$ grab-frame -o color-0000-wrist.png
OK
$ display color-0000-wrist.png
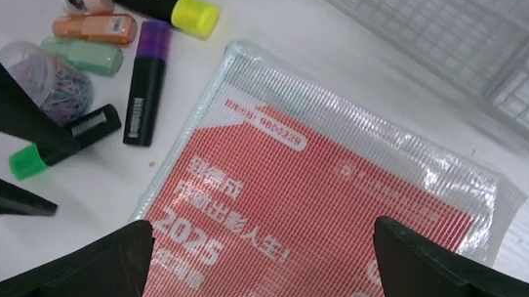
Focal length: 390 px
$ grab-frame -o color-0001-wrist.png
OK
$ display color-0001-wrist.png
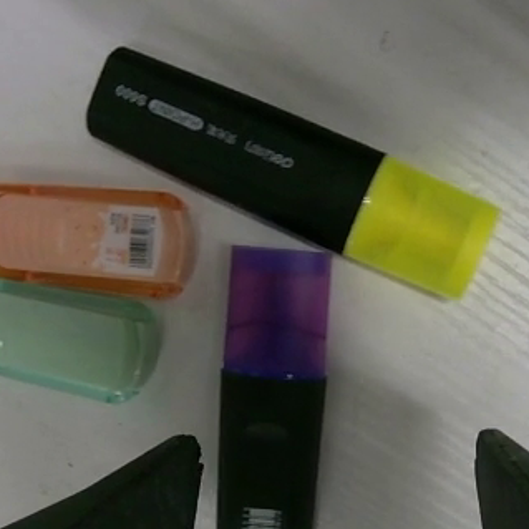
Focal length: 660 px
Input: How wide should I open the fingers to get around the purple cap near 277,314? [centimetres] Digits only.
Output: 2.5
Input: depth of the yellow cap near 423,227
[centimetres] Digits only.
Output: 15.7
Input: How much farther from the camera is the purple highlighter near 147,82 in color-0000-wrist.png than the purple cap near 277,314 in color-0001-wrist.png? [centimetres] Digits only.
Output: 15.0
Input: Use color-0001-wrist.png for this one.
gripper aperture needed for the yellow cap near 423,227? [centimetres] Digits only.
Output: 3.0
